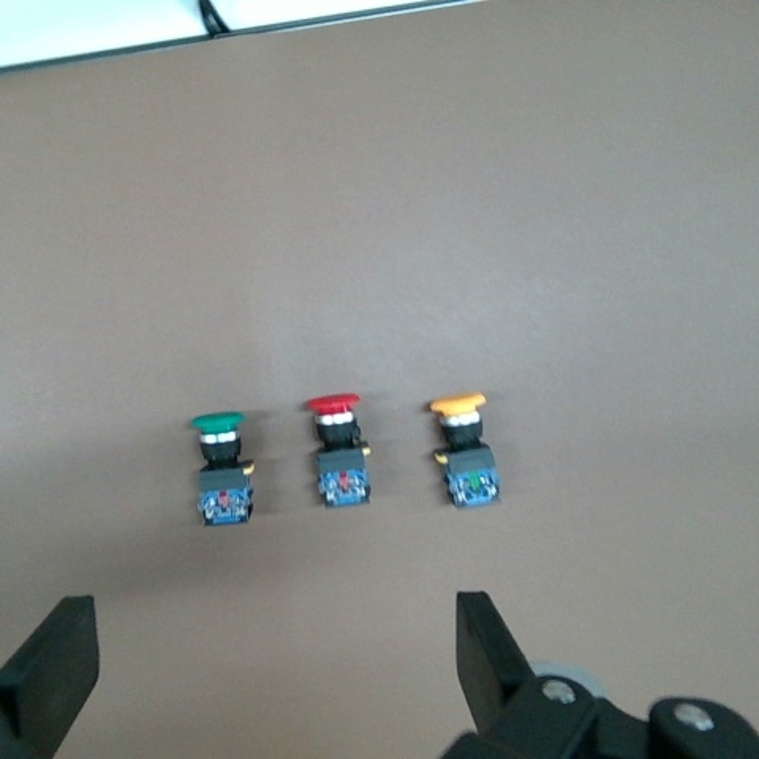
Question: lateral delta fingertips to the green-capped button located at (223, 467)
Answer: left 0.053 metres

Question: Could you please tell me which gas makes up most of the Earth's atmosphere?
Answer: Nitrogen

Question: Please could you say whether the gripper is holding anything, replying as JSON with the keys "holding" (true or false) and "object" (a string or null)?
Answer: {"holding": false, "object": null}

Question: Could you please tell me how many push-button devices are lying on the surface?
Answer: There are three push-button devices on the surface.

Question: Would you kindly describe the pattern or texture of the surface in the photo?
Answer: The surface is a plain greyish-beige with no obvious pattern.

